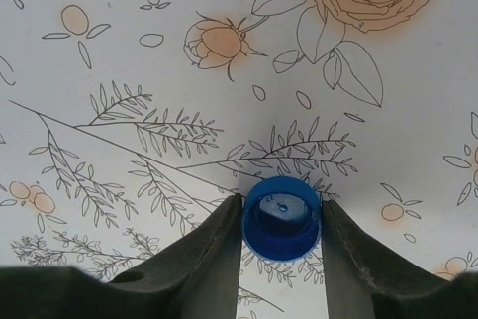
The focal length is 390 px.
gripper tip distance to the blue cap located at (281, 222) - 1.0 cm
